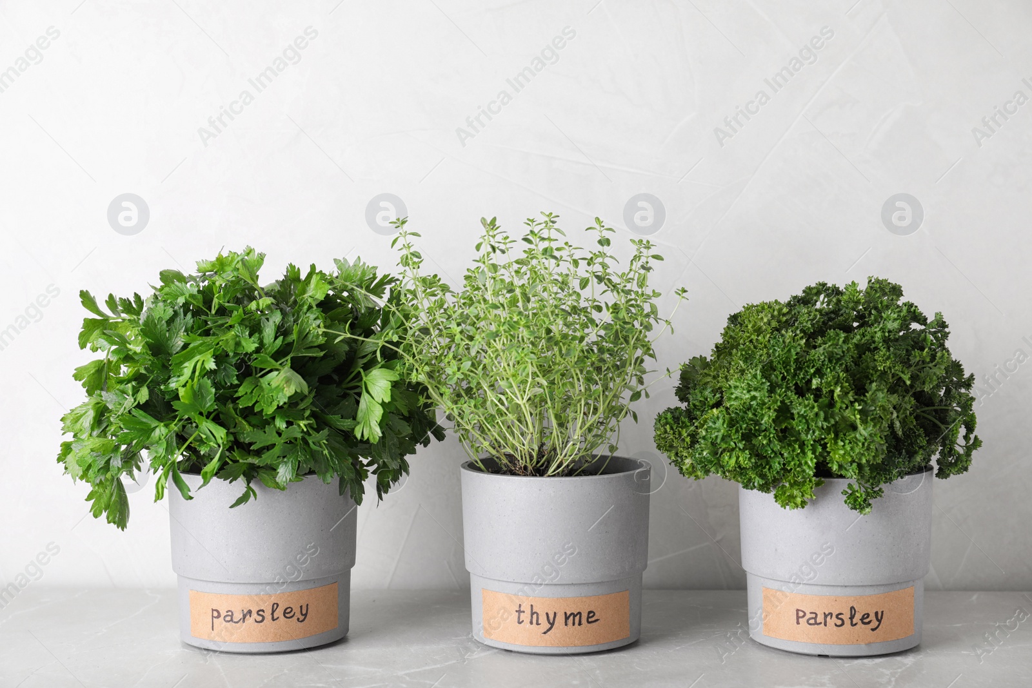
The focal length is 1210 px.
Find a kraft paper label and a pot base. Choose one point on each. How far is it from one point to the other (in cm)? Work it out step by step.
Kraft paper label: at (838, 617), depth ≈ 81.7 cm
Pot base: at (827, 623), depth ≈ 81.9 cm
Gap across the image ≈ 0.9 cm
Depth gap = 81.9 - 81.7 = 0.2 cm
Total distance = sqrt(gap across the image^2 + depth gap^2) = sqrt(0.9^2 + 0.2^2) = 0.9 cm
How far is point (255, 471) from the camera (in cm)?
82.3
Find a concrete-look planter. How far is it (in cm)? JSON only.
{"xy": [556, 558], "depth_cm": 82.2}
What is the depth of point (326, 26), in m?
1.01
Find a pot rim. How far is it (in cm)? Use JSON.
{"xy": [583, 476], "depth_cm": 82.3}
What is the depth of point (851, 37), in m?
1.00
